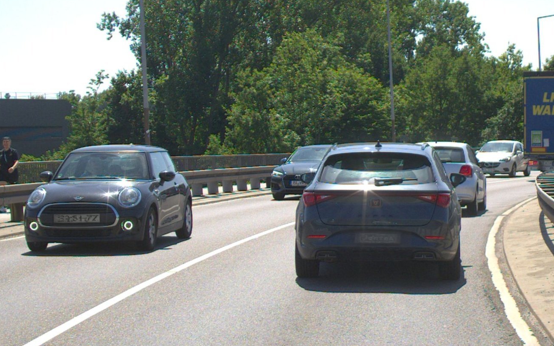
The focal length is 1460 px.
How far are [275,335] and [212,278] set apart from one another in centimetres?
463

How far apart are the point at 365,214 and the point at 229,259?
4196 mm

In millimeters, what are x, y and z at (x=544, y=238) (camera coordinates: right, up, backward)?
(3636, -887, -19780)

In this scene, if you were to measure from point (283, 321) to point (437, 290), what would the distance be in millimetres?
2819

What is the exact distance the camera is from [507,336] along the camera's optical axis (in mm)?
11159

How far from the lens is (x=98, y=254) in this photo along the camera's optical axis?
1898 centimetres

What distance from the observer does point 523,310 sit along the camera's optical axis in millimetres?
12453

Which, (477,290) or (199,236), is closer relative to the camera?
(477,290)

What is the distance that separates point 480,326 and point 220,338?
2.19 m

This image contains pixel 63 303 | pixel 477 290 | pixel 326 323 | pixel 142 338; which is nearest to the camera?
pixel 142 338

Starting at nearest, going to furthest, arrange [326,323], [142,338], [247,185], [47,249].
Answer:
[142,338] → [326,323] → [47,249] → [247,185]

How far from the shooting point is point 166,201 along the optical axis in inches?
778

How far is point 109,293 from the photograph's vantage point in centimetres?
1426

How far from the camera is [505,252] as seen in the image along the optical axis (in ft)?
60.6

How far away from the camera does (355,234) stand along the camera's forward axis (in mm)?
14168

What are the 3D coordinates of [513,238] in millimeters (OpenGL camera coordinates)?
(3388, -934, -20858)

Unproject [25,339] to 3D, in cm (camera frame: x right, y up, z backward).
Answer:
(-192, -126, -1118)

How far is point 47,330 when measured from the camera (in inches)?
457

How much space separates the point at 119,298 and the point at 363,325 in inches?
116

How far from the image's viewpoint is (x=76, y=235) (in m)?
19.6

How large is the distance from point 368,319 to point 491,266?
189 inches

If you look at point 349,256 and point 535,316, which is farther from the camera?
point 349,256

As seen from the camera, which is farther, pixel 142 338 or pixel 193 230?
pixel 193 230
